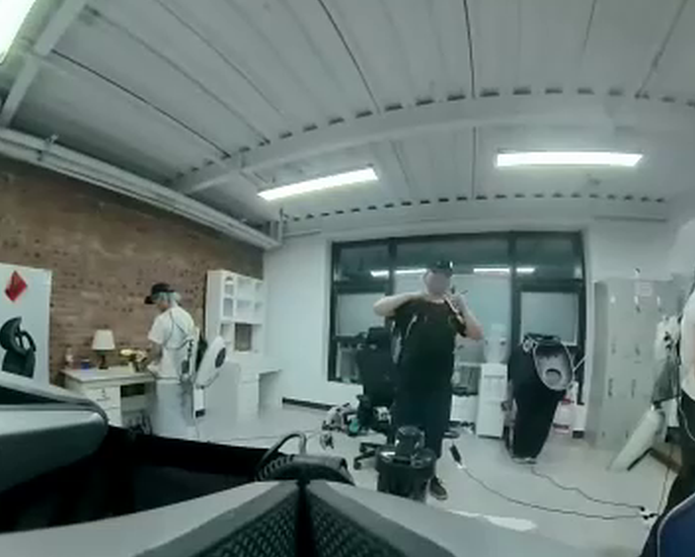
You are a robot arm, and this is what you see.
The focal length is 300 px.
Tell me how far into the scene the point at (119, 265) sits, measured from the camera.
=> 2.5 m
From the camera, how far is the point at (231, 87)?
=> 2.0 m
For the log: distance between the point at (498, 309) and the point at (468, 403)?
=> 1.2 m
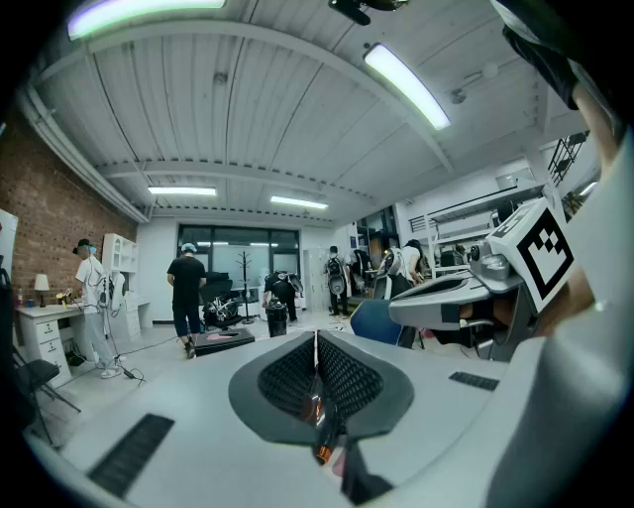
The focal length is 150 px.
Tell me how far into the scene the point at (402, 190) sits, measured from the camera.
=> 3.0 m
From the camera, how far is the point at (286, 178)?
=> 2.5 m
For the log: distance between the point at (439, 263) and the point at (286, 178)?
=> 3.0 m
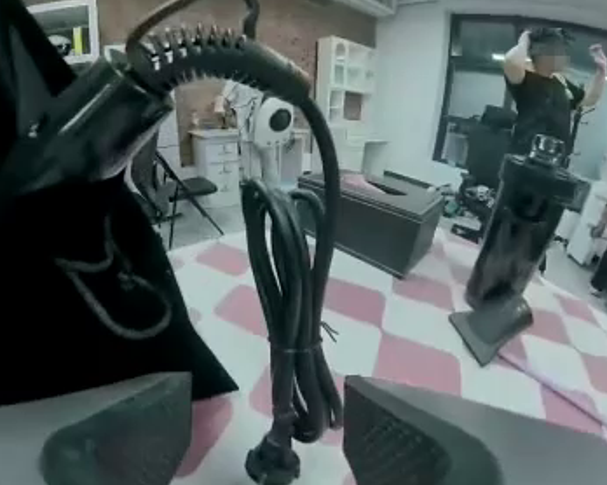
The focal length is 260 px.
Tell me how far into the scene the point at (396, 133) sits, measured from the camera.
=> 3.7 m
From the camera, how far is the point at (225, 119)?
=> 2.7 m
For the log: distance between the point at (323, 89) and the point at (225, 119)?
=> 1.4 m
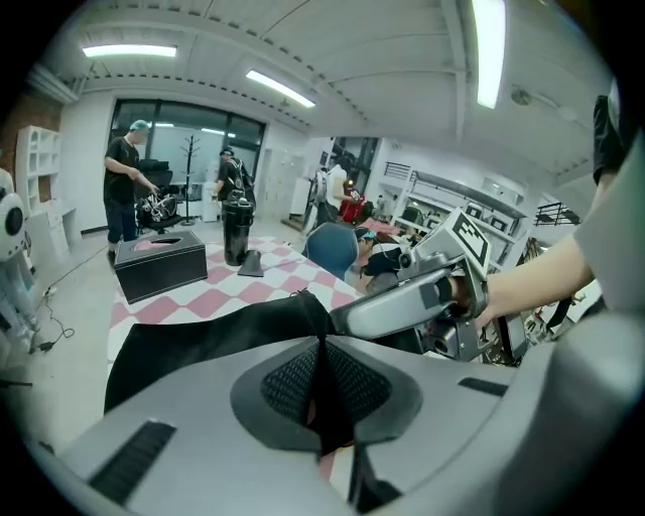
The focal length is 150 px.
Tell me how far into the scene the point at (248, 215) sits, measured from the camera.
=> 0.4 m
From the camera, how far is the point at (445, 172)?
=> 3.1 m
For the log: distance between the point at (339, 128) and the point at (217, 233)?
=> 3.6 m
